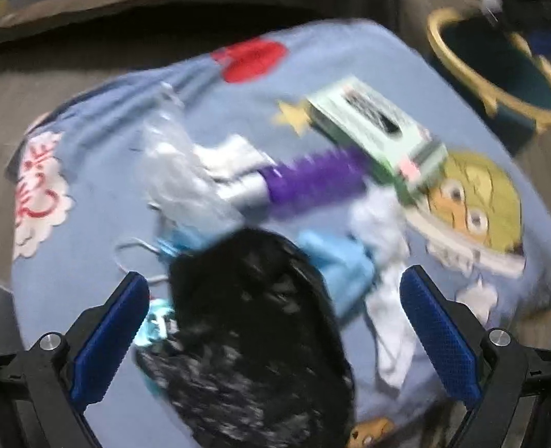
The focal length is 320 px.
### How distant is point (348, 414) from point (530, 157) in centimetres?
79.5

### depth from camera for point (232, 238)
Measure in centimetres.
17.4

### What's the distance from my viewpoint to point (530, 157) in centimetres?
59.2

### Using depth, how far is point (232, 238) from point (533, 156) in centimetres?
81.1

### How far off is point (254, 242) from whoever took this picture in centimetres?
17.4

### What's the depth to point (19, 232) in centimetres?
22.9

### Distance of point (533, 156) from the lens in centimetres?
59.5

